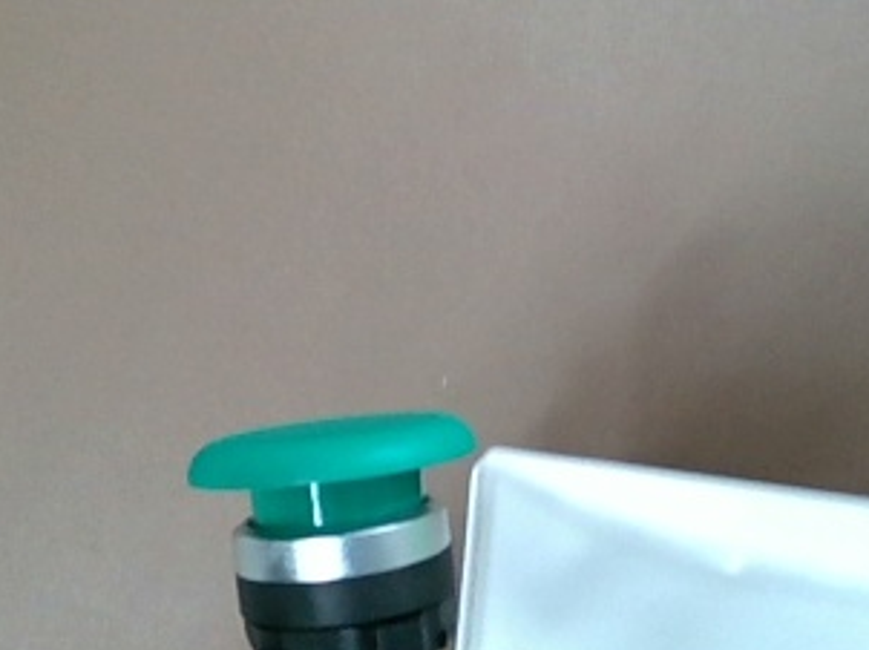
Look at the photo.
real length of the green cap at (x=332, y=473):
1.2 in
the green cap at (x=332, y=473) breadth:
0.6 in
